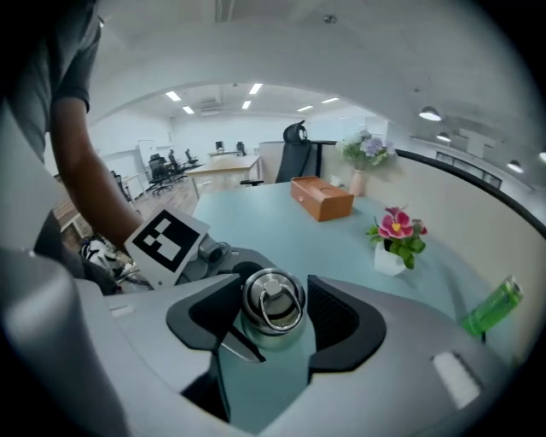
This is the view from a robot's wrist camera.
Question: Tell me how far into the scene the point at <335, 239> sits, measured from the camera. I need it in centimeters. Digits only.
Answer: 34.5

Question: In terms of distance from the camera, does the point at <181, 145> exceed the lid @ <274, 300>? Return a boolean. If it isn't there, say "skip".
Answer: true

